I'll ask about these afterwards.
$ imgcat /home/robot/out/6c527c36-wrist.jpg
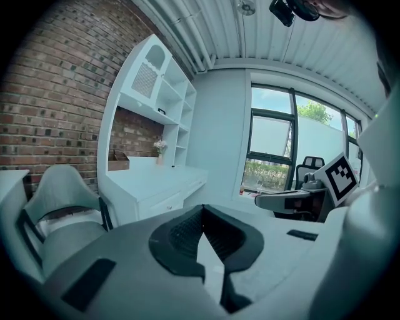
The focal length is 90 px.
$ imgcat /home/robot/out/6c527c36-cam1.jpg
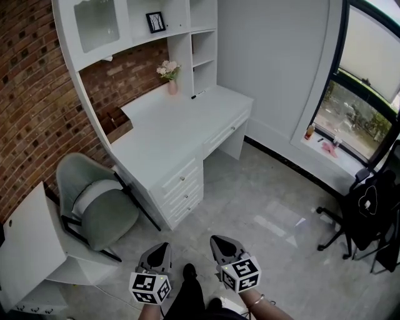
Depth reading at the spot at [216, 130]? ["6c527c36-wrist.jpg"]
150 cm
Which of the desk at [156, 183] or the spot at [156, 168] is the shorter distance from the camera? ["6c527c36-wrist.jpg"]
The desk at [156, 183]
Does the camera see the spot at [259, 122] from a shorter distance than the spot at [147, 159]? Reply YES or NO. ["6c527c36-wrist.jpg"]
NO
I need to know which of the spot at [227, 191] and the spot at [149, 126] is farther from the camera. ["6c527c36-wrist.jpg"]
The spot at [227, 191]
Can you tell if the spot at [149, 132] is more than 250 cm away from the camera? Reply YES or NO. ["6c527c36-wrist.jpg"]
NO
